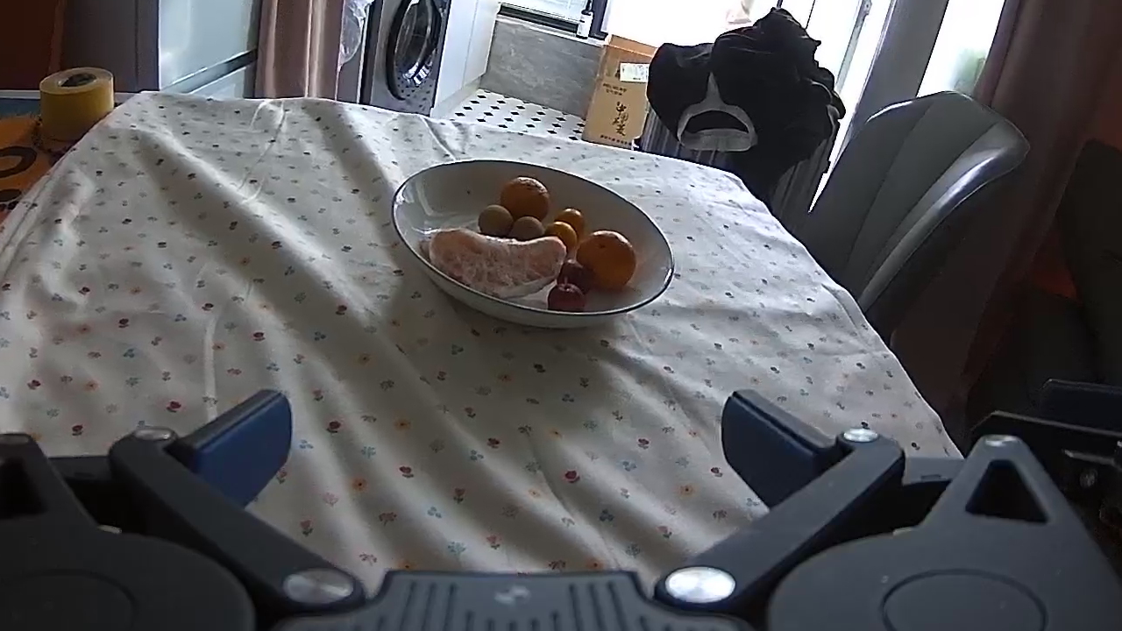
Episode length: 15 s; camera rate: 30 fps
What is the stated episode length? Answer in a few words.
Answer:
15 seconds
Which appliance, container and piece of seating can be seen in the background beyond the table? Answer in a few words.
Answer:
Washing machine, cardboard box, chair
what depth is the yellow tape roll seen at (74, 102) at
(in cm)
Answer:
50.6 cm.
Quick one: depth of the flowered tablecloth seen at (211, 287) in cm?
Answer:
38.8 cm.
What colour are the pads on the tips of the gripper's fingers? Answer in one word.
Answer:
Blue
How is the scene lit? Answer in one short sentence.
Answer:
Bright daylight comes from the windows at the back, leaving the foreground dimmer.
